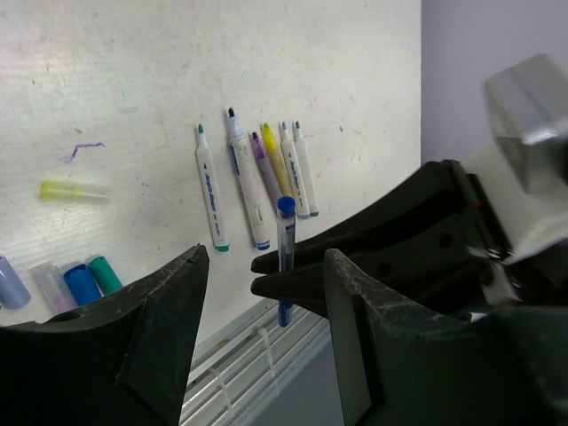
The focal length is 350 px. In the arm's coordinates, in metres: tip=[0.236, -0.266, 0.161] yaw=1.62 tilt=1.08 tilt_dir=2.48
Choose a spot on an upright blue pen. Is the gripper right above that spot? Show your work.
Upright blue pen: pixel (285, 232)
Going straight down, the gripper lands at: (109, 219)
Error right in the picture ≈ 0.022 m
Error up in the picture ≈ 0.005 m (measured in the arm's xy plane; from this camera angle, the point appears below the landing spot)
Picture right, in the arm's axes = (cos(yaw), sin(yaw)) = (cos(1.62), sin(1.62)) = (-0.049, 0.999)
Picture up, in the arm's axes = (-sin(yaw), cos(yaw)) = (-0.999, -0.049)
Move = error right · picture right + error up · picture up = 0.022 · (-0.049, 0.999) + 0.005 · (-0.999, -0.049) = (-0.006, 0.022) m
Goal = tip + move = (0.236, -0.266) + (-0.006, 0.022) = (0.230, -0.244) m
Length of the move = √((-0.006)² + 0.022²) = 0.023 m
Lined up (within 0.02 m)? 0.023 ≥ 0.02, so no
